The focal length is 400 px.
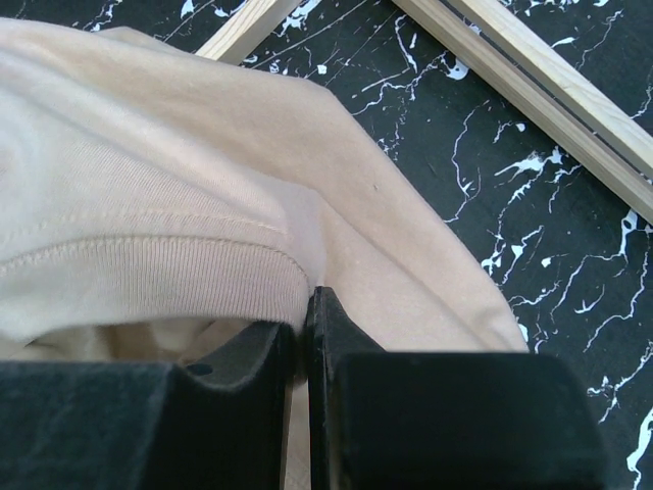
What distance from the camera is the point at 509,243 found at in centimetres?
25.6

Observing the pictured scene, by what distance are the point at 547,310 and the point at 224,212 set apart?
0.225m

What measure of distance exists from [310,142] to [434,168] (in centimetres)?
9.6

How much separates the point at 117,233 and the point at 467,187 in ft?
0.699

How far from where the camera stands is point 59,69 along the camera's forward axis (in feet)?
0.502

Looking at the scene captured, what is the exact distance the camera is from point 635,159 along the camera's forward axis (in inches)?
9.09

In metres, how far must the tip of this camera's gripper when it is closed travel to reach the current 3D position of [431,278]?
0.082

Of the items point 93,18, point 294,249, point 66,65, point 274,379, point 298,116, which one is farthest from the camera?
point 93,18

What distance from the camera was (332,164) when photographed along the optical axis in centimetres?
20.0

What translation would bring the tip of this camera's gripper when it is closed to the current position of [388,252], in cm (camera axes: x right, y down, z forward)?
(3.9, -1.5, 5.4)

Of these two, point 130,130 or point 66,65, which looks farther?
point 66,65

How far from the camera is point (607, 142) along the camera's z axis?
0.235m

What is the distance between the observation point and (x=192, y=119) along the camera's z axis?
0.570 ft

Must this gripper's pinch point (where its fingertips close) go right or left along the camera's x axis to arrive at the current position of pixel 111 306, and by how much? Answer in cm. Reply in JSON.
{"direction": "left", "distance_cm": 4.9}

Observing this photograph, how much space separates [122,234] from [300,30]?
0.205m

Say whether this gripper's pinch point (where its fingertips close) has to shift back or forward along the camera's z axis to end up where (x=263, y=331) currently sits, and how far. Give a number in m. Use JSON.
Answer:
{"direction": "back", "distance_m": 0.047}

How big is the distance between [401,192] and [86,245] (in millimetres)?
148

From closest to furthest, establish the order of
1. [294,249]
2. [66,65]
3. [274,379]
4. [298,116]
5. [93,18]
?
1. [274,379]
2. [294,249]
3. [66,65]
4. [298,116]
5. [93,18]

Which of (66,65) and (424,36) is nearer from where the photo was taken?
(66,65)

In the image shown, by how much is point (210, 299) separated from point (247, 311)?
10mm

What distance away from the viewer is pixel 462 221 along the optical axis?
254 millimetres

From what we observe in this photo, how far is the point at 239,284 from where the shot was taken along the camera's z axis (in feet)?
0.361

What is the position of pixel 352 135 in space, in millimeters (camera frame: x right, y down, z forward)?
(13, -57, 202)

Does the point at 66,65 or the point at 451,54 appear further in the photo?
the point at 451,54

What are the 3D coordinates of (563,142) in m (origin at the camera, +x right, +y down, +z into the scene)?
(0.153, -0.069, 0.258)

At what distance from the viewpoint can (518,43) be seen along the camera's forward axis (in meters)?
0.223

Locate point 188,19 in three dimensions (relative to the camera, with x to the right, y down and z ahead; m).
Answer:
(-0.086, -0.141, 0.246)
